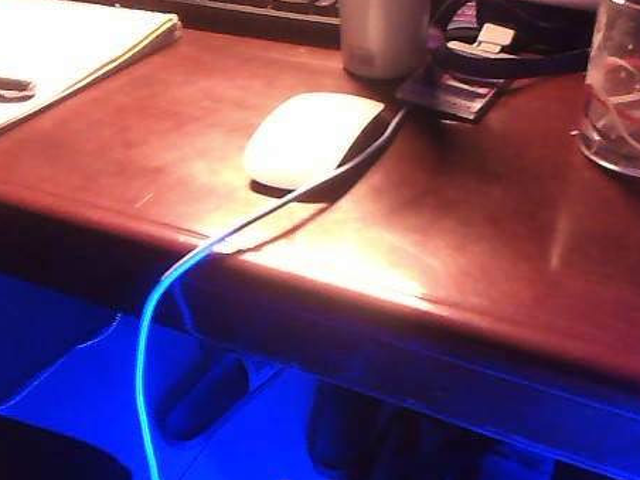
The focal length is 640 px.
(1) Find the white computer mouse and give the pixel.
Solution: (x=316, y=142)
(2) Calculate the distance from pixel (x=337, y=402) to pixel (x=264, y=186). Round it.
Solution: 0.76 metres
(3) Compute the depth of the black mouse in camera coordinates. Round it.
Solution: Not visible
